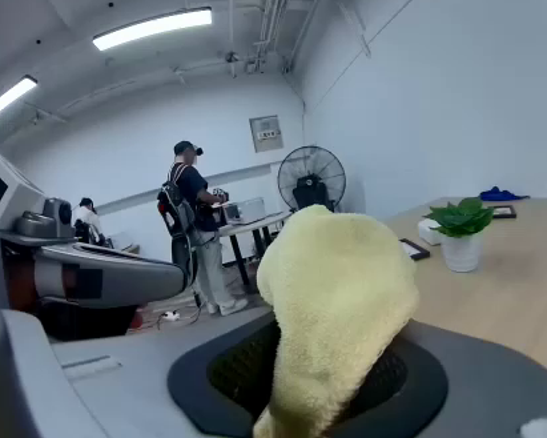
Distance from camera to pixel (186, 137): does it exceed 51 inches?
Yep.
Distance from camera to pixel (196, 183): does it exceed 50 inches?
Yep.
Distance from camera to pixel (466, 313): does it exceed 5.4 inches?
Yep.
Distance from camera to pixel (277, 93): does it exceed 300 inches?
Nope.
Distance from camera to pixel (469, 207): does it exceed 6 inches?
Yep.
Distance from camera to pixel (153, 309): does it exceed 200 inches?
Nope.
